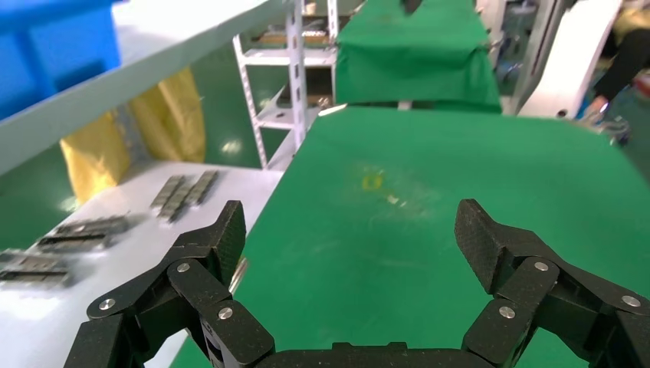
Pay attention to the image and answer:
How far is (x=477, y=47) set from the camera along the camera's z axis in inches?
51.98

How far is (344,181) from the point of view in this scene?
60.1 cm

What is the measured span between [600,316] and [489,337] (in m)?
0.042

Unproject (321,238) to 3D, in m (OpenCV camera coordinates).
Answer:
(-0.006, 0.074, 0.494)

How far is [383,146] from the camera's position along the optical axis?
69.0 cm

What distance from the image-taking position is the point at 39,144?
21.4 cm

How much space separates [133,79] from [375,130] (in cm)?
54.8

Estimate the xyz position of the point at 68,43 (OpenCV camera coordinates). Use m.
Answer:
(-0.171, -0.097, 0.220)

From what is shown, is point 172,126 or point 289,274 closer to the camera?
point 289,274

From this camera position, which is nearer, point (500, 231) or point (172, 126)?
point (500, 231)

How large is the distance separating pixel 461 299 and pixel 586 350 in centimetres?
32.8

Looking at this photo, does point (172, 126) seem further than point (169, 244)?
Yes

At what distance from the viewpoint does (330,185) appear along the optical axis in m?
0.594

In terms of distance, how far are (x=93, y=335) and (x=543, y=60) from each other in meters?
2.233

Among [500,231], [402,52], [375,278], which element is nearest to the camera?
[500,231]

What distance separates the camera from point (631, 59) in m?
1.800

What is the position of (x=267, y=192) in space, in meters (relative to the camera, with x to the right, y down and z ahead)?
(-0.136, 0.009, 0.774)

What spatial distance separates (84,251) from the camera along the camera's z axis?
611 mm

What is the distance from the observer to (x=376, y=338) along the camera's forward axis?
369 mm

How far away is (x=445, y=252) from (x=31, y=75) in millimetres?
463

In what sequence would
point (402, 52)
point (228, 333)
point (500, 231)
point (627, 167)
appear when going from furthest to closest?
point (402, 52), point (627, 167), point (500, 231), point (228, 333)

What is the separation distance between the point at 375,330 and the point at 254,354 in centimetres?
33.2

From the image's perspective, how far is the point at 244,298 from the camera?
41.4 centimetres
